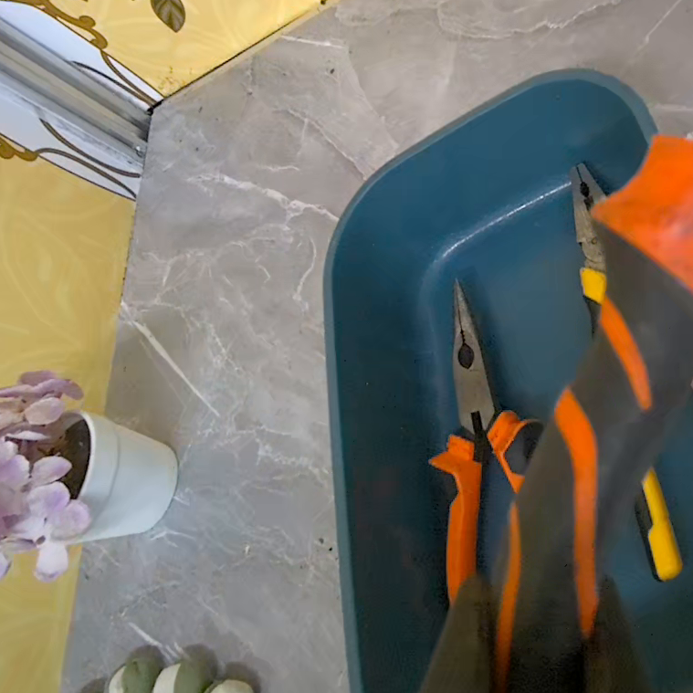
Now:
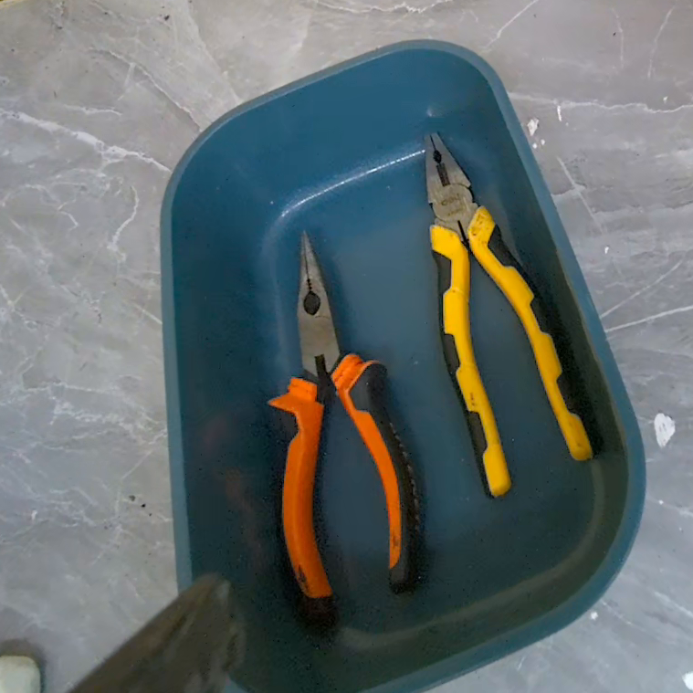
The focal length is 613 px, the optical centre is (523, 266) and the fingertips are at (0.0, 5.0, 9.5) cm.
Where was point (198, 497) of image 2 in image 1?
[365, 554]
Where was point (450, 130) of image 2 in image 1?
[597, 157]
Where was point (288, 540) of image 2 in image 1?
[454, 607]
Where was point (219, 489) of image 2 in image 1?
[389, 547]
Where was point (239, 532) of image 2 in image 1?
[409, 593]
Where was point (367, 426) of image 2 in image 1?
[524, 491]
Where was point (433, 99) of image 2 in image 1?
[575, 128]
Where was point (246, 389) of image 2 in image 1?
[409, 444]
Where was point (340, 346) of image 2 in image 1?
[495, 402]
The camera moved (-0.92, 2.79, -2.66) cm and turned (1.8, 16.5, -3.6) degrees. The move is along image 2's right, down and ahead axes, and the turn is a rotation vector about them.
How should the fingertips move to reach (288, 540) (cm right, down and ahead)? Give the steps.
Match in image 1: (454, 607)
Lens distortion: small
Corrected for the turn = (454, 607) rotated by (-1.8, -16.5, 3.6) degrees = (235, 652)
Parallax in y = 652 - 540 = 112 px
Pixels from centre = 652 - 266 = 386 px
Depth = (focal length * move down - pixels from centre * move ahead) / parallax = (613 * 2.79 - 386 * (-2.66)) / 112 = (1710.27 - (-1026.76)) / 112 = 2737.03 / 112 = 24.4 cm
Right of the camera: about -9.4 cm
Down from the camera: about 10.3 cm
Offset = (right, down, depth) - fingertips = (-9.4, 10.3, 24.4) - (0.0, 5.0, 9.5) = (-9.4, 5.3, 14.9) cm
Is that point where the fingertips would close? no
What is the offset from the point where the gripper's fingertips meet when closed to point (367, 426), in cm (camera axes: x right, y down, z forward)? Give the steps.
Match in image 1: (524, 491)
Lens distortion: small
Corrected for the turn = (524, 491) rotated by (-1.8, -16.5, 3.6) degrees = (325, 518)
Parallax in y = 518 - 426 = 92 px
Pixels from centre = 518 - 266 = 252 px
Depth = (focal length * move down - pixels from centre * move ahead) / parallax = (613 * 2.79 - 252 * (-2.66)) / 92 = (1710.27 - (-670.32)) / 92 = 2380.59 / 92 = 25.9 cm
Right of the camera: about -6.6 cm
Down from the camera: about 6.4 cm
Offset = (right, down, depth) - fingertips = (-6.6, 6.4, 25.9) - (0.0, 5.0, 9.5) = (-6.6, 1.4, 16.4) cm
Is that point where the fingertips would close? no
